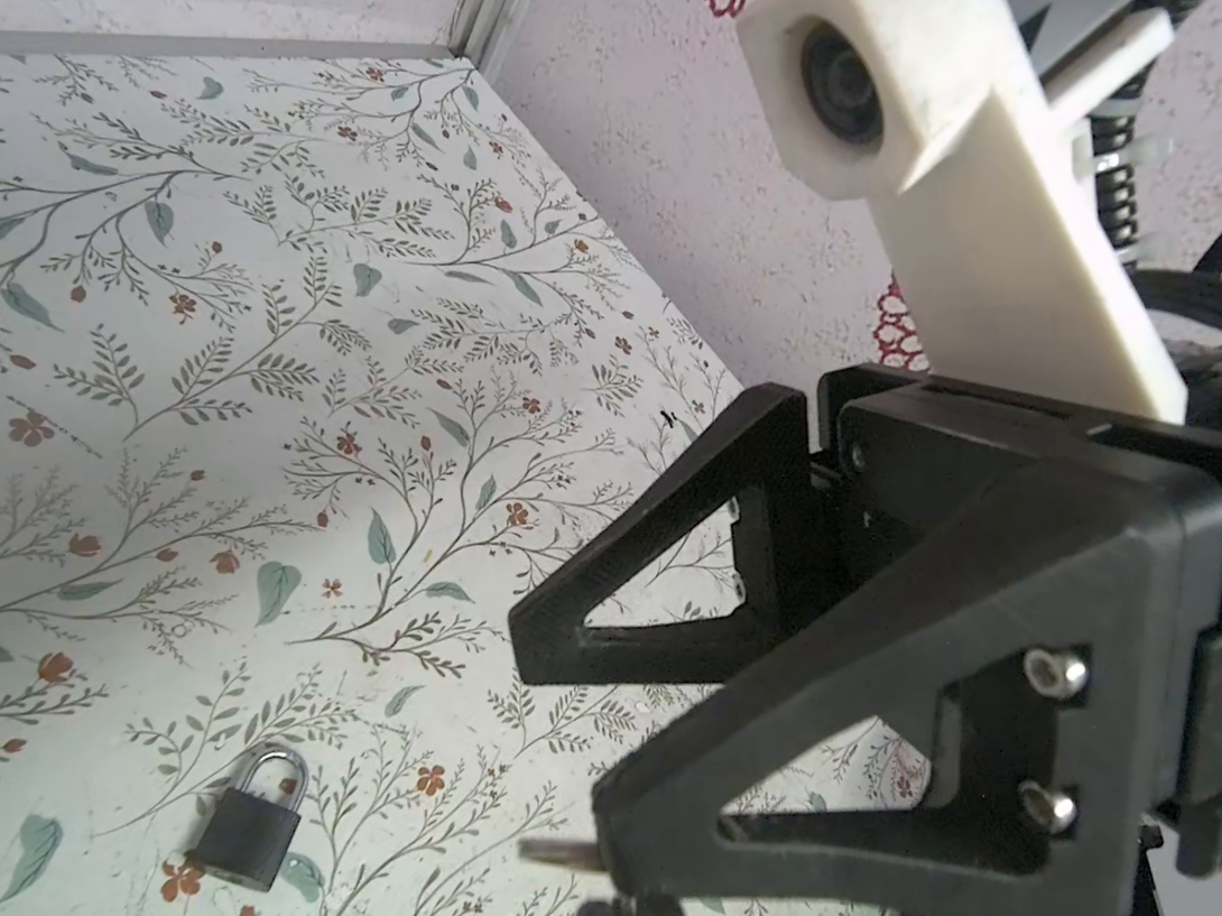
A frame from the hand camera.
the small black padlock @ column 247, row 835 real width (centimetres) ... 3.3
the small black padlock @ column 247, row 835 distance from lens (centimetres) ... 30.1
